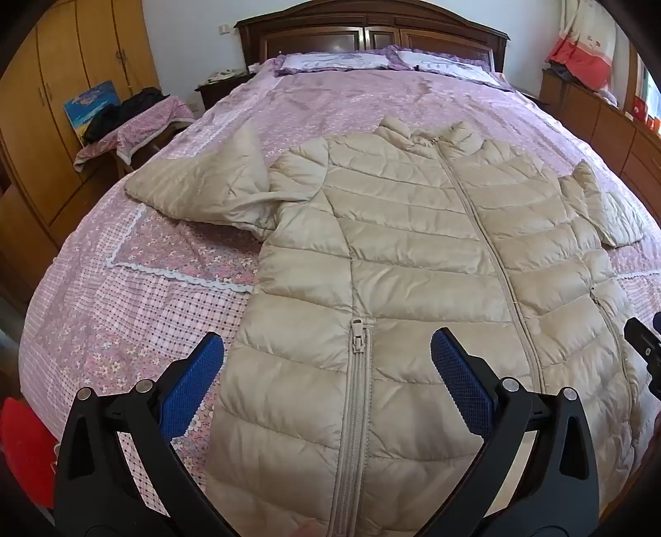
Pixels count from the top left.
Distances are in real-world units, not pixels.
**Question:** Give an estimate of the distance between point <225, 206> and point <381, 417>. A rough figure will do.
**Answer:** roughly 20 cm

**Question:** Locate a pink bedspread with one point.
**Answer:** <136, 298>

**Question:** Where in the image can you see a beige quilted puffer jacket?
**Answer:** <413, 256>

